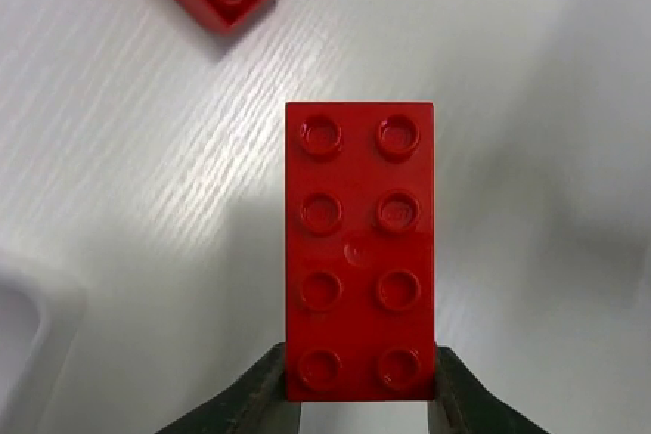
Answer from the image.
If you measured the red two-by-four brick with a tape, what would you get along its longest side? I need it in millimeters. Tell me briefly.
Best guess, 65 mm.

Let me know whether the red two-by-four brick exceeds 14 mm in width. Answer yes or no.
Yes.

